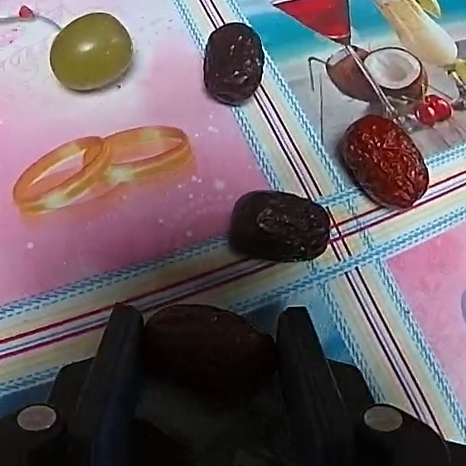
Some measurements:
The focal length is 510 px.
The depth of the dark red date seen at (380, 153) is 14.1cm.
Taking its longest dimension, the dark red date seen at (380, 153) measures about 3.0cm.
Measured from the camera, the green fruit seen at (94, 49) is 14.8cm away.
